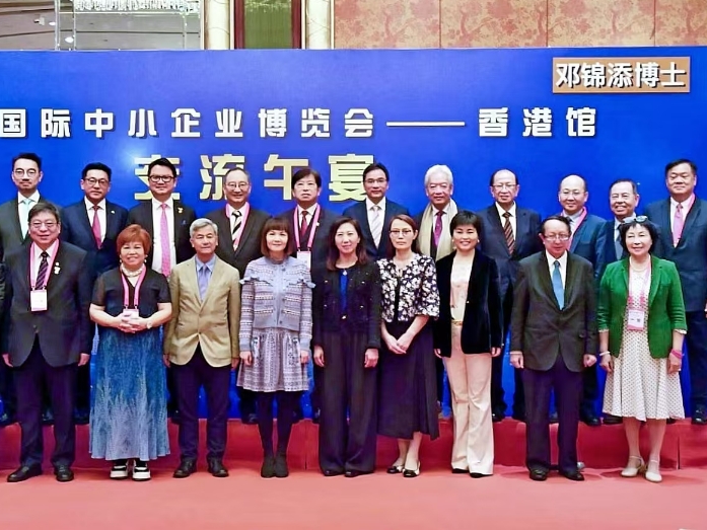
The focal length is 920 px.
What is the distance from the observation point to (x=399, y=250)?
4488 mm

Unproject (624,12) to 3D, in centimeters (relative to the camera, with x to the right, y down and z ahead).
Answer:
(196, -183, 683)

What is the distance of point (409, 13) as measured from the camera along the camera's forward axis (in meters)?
6.76

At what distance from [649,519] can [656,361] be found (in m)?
0.93

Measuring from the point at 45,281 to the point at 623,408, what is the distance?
283cm

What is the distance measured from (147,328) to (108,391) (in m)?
0.36

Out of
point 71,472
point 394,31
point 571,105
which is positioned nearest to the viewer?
point 71,472

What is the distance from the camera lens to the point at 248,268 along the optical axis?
447 cm

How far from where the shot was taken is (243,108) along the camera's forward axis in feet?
16.9

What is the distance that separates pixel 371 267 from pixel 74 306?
1.44m

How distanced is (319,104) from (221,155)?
0.62 m

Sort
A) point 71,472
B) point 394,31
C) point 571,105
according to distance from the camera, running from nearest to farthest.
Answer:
point 71,472 < point 571,105 < point 394,31

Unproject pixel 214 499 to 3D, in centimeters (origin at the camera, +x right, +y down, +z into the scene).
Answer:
(-61, 103, 404)

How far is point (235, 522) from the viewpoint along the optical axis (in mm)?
3706

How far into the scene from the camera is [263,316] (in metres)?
4.43

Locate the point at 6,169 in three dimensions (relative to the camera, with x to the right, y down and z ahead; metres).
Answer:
(-1.93, -0.53, 5.05)

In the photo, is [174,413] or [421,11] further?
[421,11]

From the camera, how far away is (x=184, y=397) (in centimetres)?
446

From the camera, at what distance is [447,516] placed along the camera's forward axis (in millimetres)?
3815

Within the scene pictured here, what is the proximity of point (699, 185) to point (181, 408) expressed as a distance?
3.03m

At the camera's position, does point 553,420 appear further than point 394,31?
No

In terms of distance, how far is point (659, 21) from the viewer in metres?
6.81
